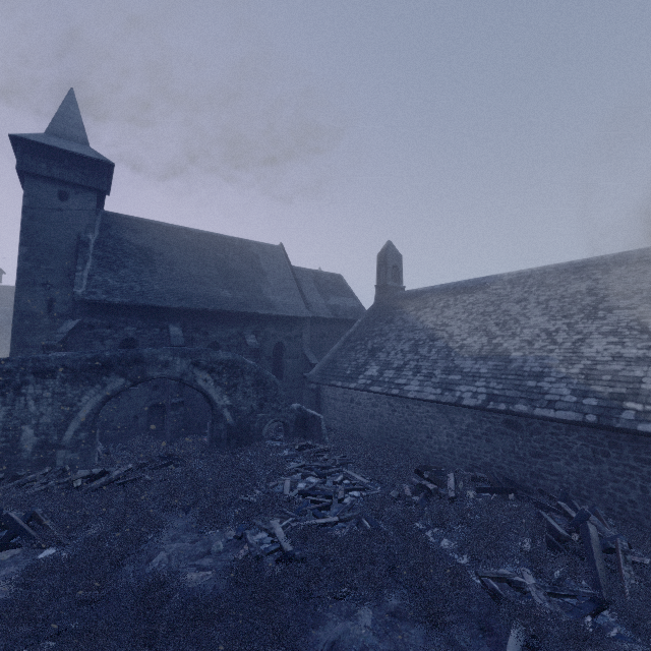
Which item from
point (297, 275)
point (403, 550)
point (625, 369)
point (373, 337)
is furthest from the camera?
point (297, 275)

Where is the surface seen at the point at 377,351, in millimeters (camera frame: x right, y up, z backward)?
(3055, -1513, -18984)

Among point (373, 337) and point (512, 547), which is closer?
point (512, 547)

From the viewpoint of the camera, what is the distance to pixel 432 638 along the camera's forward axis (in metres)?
5.44

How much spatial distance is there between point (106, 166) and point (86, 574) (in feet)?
66.0

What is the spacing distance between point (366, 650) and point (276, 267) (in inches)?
881

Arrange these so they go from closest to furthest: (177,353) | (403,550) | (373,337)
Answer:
(403,550), (177,353), (373,337)

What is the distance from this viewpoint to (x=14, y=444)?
36.9ft

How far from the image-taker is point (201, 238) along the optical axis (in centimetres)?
2286

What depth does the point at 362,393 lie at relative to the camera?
17.2m

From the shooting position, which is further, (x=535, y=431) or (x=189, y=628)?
(x=535, y=431)

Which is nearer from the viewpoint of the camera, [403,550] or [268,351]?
[403,550]

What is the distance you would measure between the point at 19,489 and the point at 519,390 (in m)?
16.9

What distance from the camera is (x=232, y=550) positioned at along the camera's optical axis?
7.86 metres

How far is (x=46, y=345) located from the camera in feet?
46.7

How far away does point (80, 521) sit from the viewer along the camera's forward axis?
8.54m

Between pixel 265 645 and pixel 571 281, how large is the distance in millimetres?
16661

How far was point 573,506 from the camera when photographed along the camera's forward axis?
29.8 feet

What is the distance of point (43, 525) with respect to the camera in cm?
818

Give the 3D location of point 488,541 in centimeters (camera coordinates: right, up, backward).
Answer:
(388, -514, -774)

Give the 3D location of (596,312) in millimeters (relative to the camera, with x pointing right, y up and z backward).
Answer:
(10150, 476, -12188)

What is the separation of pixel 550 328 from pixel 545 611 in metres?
9.98

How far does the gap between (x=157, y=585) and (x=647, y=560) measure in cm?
995
